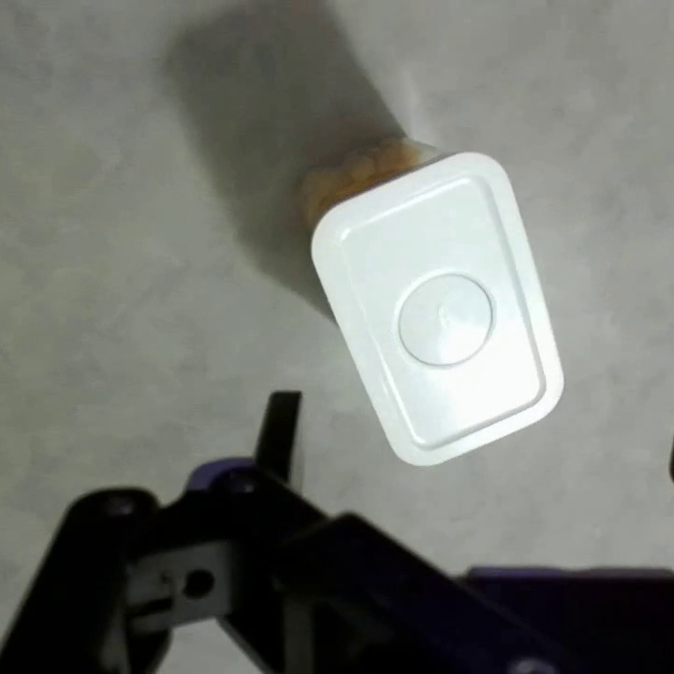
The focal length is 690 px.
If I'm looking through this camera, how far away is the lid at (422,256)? 347 millimetres
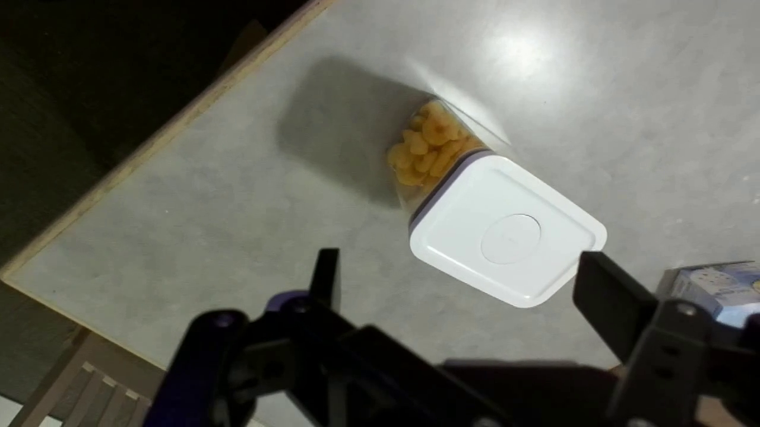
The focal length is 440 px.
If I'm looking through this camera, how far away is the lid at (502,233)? 356 millimetres
